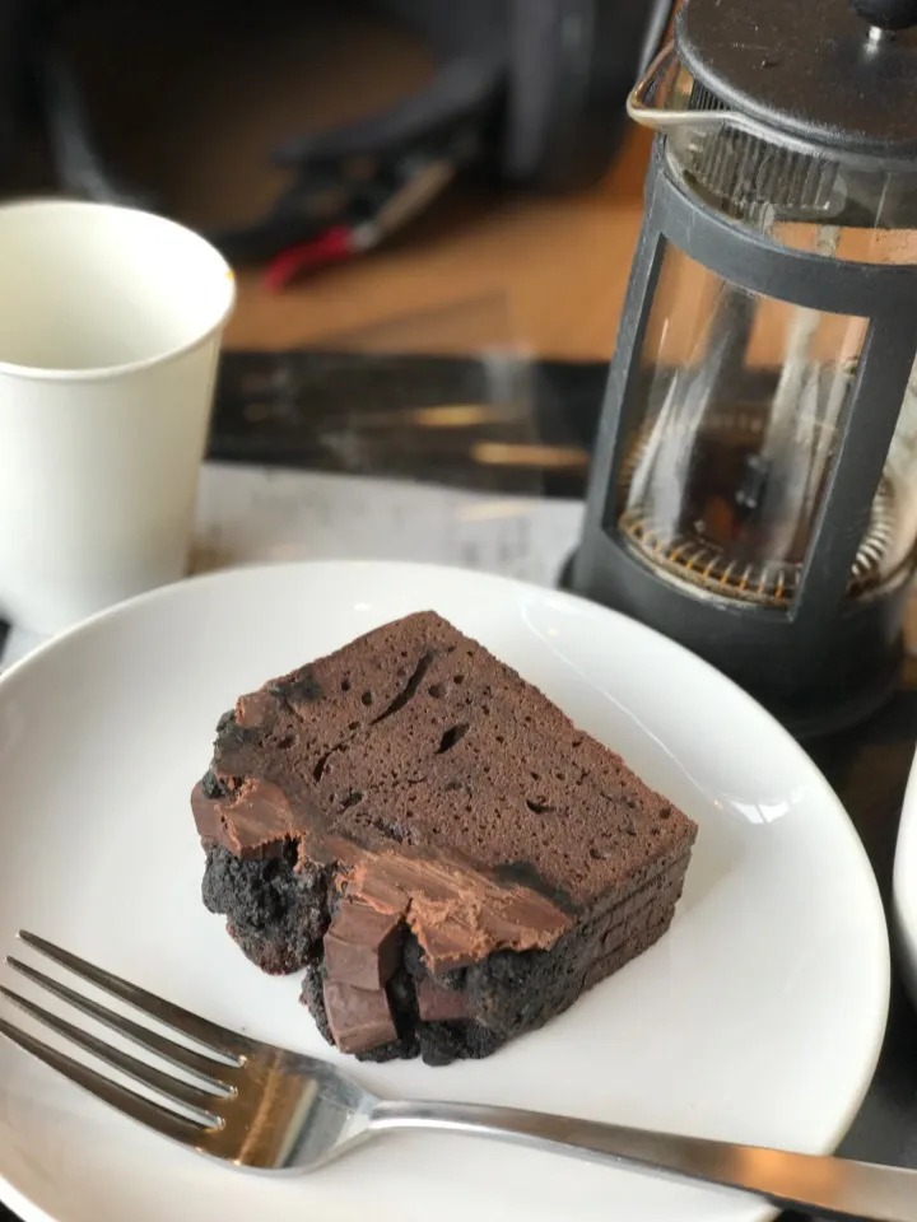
Pick the farther one: point x=787, y=350 or the dark chocolate chunk at x=362, y=946. point x=787, y=350
What's the straight distance from the dark chocolate chunk at x=362, y=946 over to the fork tine at x=147, y=1001 in cm? Round it. Number only. 4
Would you say the fork tine at x=147, y=1001 lies more than 90 cm from where the camera is? no
How far apart, point to point, are the chocolate cake slice at x=429, y=845 and point x=31, y=573 in cm? Round it. Number only. 13
Point x=543, y=607 and point x=297, y=945: which of them is farther from the lens? point x=543, y=607
How far is the chocolate cake slice at x=429, y=845 from me, looking through this camera in cm? Round it. Number only. 39
Find the depth of point x=31, y=573. Use cm. Round it. Number only. 46
